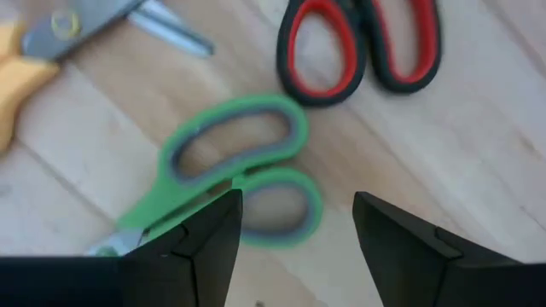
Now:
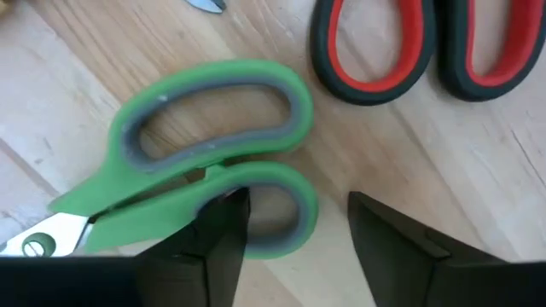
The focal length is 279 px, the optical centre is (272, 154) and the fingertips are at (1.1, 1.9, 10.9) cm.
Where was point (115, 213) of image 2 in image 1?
[162, 225]
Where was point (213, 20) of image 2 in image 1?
[207, 61]
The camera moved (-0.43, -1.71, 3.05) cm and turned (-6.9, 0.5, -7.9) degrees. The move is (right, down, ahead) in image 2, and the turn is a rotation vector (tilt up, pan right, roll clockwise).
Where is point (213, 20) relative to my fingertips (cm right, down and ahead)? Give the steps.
Match in image 1: (207, 61)
Lens distortion: small
With the camera's turn undone = (207, 61) rotated by (6.9, -0.5, 7.9) degrees = (218, 13)
Disparity in y = 13 - 20 = -7 px, too small to triangulate
Depth by eye ~ 9.3 cm
Right of the camera = (x - centre x) * depth / focal length = (213 - 272) * 9.3 / 279 = -2.0 cm
Down from the camera = (y - centre y) * depth / focal length = (20 - 154) * 9.3 / 279 = -4.5 cm
From the fingertips = (right, down, depth) - fingertips = (-2.0, -4.5, 9.3) - (1.1, 1.9, 10.9) = (-3.1, -6.4, -1.6) cm
Between the fingers? no
